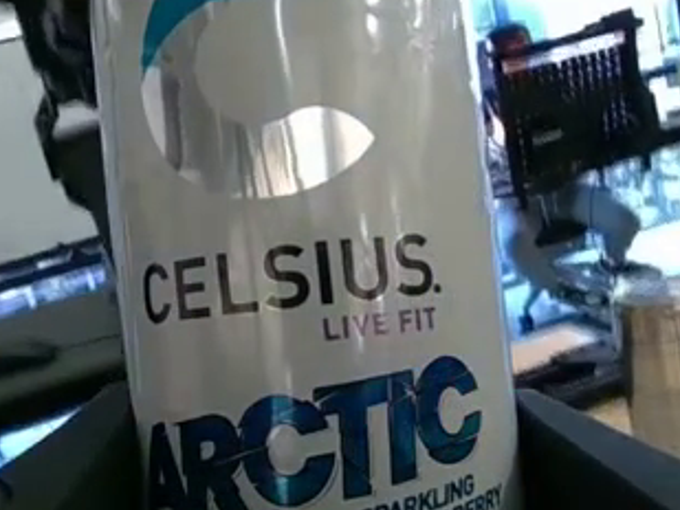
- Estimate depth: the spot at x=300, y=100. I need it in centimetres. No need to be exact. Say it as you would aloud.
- Eight centimetres.
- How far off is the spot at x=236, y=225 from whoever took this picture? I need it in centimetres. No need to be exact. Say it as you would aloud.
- Eight centimetres.
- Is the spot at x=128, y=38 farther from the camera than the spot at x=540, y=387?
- No.
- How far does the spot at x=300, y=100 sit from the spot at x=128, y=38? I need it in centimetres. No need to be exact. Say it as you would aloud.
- Two centimetres.
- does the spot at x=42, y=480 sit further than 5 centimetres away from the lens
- Yes.
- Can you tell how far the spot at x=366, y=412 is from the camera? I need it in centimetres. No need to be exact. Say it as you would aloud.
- Eight centimetres.
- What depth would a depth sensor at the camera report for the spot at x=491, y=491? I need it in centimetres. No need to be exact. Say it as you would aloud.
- Eight centimetres.
